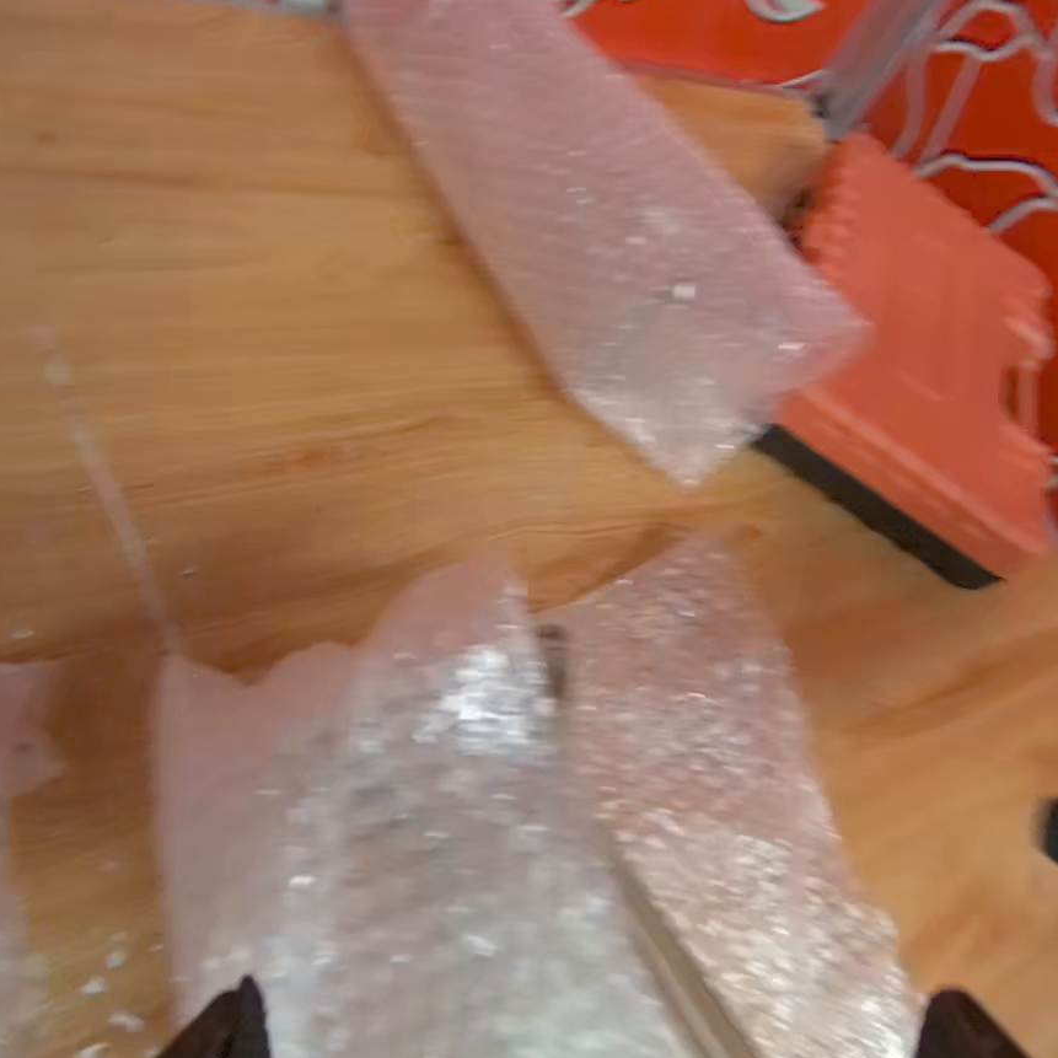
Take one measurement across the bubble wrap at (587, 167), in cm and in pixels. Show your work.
True size ≈ 10.4 cm
Edge pixels: (483, 260), (658, 104)
Size in the image = √((658 - 483)² + (260 - 104)²) = 234 px
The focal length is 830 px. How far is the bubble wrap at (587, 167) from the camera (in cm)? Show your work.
Depth = focal length · true size / size in the image = 830 · 10.4 / 234 = 36.9 cm
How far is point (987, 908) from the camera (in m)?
0.408
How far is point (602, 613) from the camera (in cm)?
37.8
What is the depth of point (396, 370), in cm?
38.4
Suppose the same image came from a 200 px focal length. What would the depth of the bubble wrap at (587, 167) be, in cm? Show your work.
Depth = focal length · true size / size in the image = 200 · 10.4 / 234 = 8.9 cm
